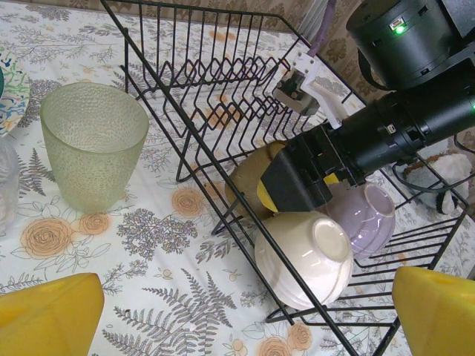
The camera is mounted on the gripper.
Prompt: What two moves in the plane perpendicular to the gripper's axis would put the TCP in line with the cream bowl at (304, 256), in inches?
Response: It's 2.4 inches right and 4.8 inches down in the gripper's frame.

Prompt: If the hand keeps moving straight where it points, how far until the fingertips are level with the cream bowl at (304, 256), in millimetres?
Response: Looks like 154 millimetres.

